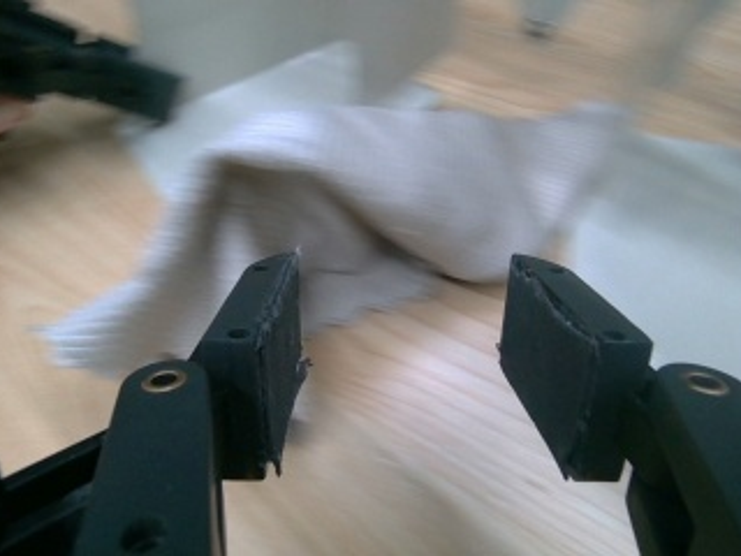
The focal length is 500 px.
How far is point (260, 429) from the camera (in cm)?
7.8
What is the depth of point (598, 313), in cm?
8.1
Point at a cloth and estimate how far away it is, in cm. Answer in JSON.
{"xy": [394, 186], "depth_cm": 14.6}
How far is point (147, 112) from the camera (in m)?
0.238
